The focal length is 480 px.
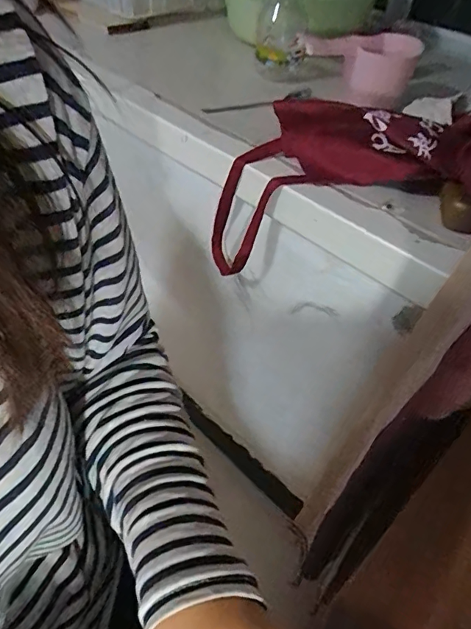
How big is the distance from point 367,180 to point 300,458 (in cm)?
52.2

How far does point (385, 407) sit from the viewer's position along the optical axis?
69.8cm

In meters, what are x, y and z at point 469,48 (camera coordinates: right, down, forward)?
(0.491, -0.555, 1.007)

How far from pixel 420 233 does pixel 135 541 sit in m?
0.427

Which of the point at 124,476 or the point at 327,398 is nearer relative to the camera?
the point at 124,476

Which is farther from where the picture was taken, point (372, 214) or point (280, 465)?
point (280, 465)

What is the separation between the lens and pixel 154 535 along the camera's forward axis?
0.257m

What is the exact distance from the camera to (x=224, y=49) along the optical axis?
1.012m

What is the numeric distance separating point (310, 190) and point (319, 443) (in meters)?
0.462

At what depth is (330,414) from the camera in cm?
79.4

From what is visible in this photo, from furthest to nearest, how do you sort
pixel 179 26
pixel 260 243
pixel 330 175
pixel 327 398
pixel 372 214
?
pixel 179 26 > pixel 327 398 > pixel 260 243 > pixel 330 175 > pixel 372 214

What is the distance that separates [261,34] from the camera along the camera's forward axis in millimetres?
824

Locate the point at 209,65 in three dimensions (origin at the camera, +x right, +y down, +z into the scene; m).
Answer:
(-0.057, -0.543, 1.048)

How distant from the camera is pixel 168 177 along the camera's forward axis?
0.767 metres

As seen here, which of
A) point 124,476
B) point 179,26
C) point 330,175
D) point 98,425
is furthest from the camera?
point 179,26

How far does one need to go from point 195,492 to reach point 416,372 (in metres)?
0.416

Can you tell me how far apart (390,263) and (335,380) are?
27.3cm

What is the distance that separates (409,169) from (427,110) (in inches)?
7.24

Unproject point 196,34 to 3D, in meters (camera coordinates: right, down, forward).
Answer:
(-0.085, -0.618, 1.063)

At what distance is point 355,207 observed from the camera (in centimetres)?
56.1

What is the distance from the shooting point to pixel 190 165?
71.3 centimetres

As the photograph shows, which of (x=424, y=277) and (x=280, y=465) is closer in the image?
(x=424, y=277)

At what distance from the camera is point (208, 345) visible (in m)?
0.940
